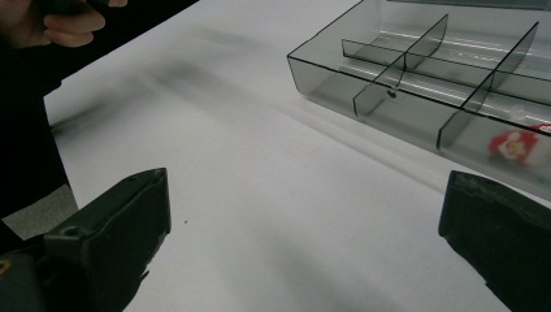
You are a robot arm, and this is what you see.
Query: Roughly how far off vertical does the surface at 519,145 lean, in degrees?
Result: 6 deg
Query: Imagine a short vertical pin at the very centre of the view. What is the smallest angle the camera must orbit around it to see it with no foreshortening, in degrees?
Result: 46 deg
